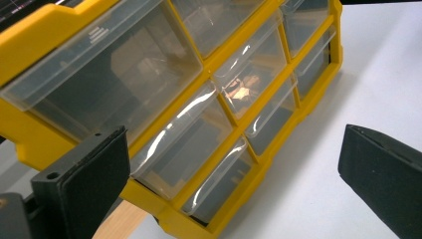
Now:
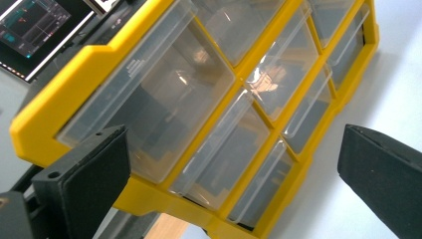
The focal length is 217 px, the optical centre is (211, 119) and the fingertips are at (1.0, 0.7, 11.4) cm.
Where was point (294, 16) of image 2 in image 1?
[267, 21]
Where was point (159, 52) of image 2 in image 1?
[126, 25]
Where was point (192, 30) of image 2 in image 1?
[165, 14]
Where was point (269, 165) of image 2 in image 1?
[228, 162]
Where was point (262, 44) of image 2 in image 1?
[233, 41]
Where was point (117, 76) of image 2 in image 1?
[78, 40]
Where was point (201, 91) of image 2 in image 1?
[168, 77]
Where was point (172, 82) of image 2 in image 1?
[138, 60]
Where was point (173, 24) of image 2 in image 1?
[144, 0]
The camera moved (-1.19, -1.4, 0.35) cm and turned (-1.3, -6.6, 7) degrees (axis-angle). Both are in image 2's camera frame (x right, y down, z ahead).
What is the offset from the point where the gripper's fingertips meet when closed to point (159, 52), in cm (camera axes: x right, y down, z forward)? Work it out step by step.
Same point in image 1: (126, 25)
Lens distortion: small
With the camera's turn undone = (126, 25) rotated by (1.3, 6.6, -7) degrees = (142, 32)
Disparity in y = 32 - 52 = -20 px
Pixels from centre = 32 - 119 = -87 px
Depth = (focal length × move down - pixels from centre × move ahead) / disparity = (217 × (-1.4) - (-87) × 0.35) / (-20) = (-303.8 - (-30.45)) / (-20) = -273.35 / (-20) = 13.7 cm
Right of the camera = (x - centre x) × depth / focal length = (159 - 211) × 13.7 / 217 = -3.3 cm
Down from the camera = (y - centre y) × depth / focal length = (52 - 119) × 13.7 / 217 = -4.2 cm
Offset = (right, down, depth) - fingertips = (-3.3, -4.2, 13.7) - (1.0, 0.7, 11.4) = (-4.3, -4.9, 2.3) cm
Would closing now pinch that exact spot? no
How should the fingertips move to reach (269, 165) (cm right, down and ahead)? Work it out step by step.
Same point in image 1: (228, 162)
Lens distortion: small
With the camera's turn undone = (228, 162) rotated by (1.3, 6.6, -7) degrees = (258, 154)
Disparity in x = 258 - 269 = -11 px
Pixels from centre = 258 - 211 = 47 px
Depth = (focal length × move right - pixels from centre × move ahead) / disparity = (217 × (-1.19) - 47 × 0.35) / (-11) = (-258.23 - 16.45) / (-11) = -274.68 / (-11) = 25.0 cm
Right of the camera = (x - centre x) × depth / focal length = (269 - 211) × 25.0 / 217 = 6.7 cm
Down from the camera = (y - centre y) × depth / focal length = (165 - 119) × 25.0 / 217 = 5.3 cm
Offset = (right, down, depth) - fingertips = (6.7, 5.3, 25.0) - (1.0, 0.7, 11.4) = (5.7, 4.6, 13.6) cm
Would closing now pinch that exact spot? no
